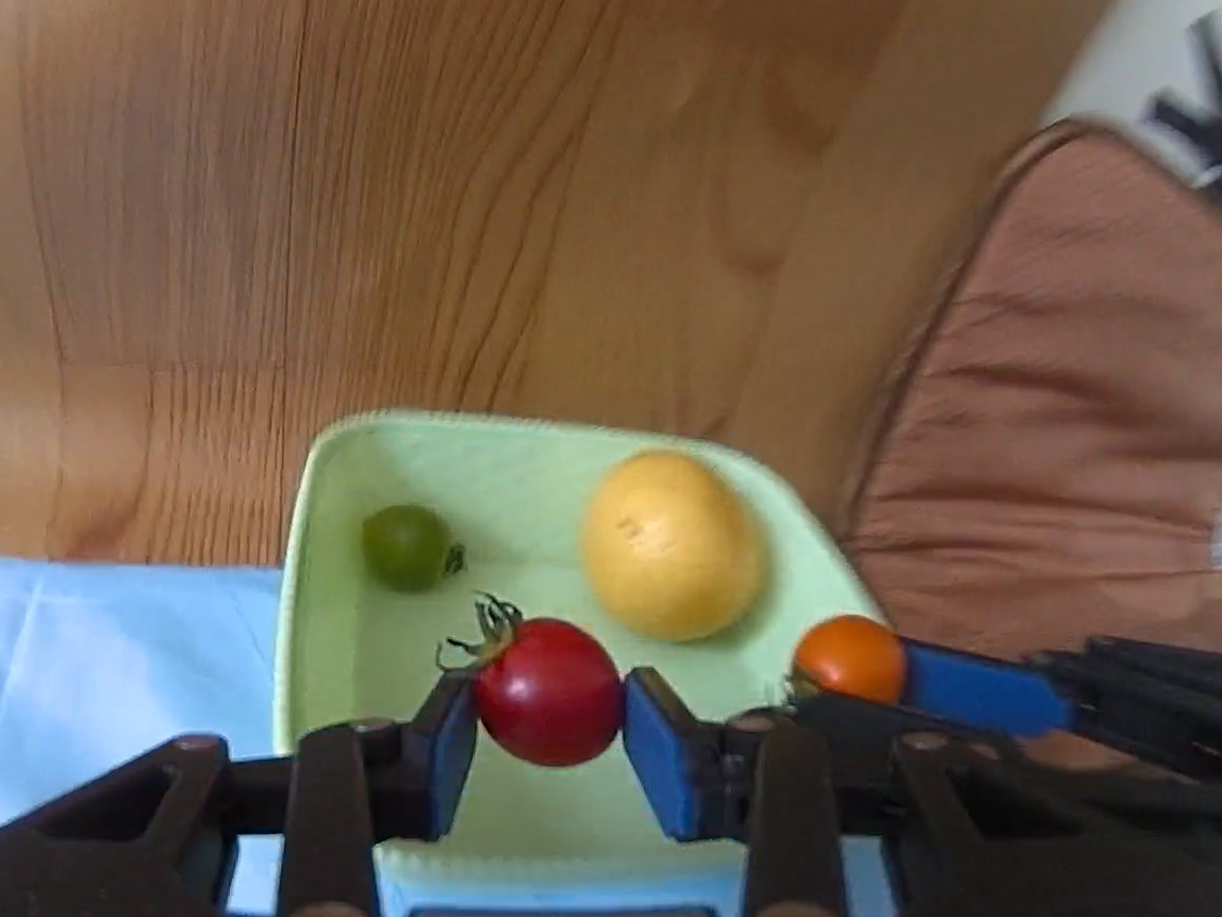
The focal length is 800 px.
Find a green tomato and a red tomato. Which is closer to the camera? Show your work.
Green tomato: at (409, 546), depth ≈ 26.0 cm
Red tomato: at (550, 696), depth ≈ 14.2 cm
Depths: 14.2 < 26.0
Closer to the camera: red tomato
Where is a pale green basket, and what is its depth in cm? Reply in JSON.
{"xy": [356, 648], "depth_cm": 23.8}
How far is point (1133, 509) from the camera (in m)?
0.391
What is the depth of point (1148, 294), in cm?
29.4
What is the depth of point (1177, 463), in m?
0.387
